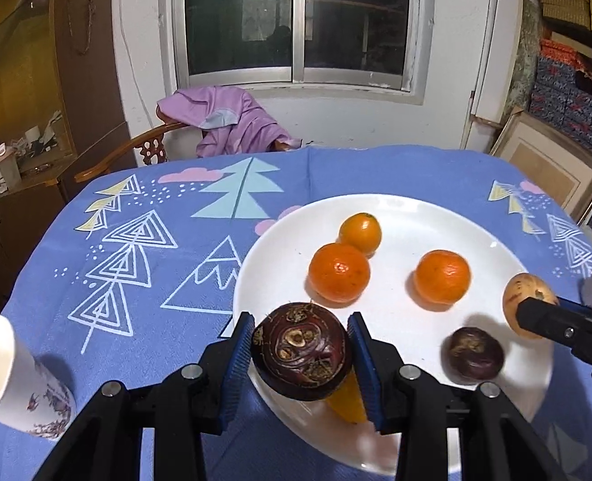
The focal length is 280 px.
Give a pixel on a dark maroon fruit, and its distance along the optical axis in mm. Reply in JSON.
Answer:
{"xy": [302, 351], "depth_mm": 95}

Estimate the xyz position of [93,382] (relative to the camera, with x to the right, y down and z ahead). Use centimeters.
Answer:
(-15.8, 10.8, 14.9)

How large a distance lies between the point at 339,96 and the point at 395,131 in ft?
1.052

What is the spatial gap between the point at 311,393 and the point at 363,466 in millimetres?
55

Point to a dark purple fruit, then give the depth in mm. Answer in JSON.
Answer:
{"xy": [475, 353], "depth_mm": 144}

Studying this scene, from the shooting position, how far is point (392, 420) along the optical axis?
0.060 metres

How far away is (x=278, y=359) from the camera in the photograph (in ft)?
0.312

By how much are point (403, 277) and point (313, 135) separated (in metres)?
1.098

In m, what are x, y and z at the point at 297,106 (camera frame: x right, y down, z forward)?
(0.003, -0.588, 1.110)

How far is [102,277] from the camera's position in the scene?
232 mm

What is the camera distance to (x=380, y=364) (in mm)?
81

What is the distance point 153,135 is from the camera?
32.64 inches

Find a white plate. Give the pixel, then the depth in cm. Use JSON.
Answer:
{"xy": [407, 207], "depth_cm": 27.2}

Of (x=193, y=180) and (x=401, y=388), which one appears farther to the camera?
(x=193, y=180)

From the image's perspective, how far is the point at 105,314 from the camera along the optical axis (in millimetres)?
199

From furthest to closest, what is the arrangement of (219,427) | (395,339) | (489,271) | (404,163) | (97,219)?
(404,163), (97,219), (489,271), (395,339), (219,427)

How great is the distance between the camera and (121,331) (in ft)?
0.618

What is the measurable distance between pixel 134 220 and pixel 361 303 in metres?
0.275

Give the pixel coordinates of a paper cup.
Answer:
(7, 373)

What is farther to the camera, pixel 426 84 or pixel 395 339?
pixel 426 84

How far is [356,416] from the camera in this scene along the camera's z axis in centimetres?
12.1

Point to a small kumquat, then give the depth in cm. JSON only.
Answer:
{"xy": [361, 232], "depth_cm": 22.7}
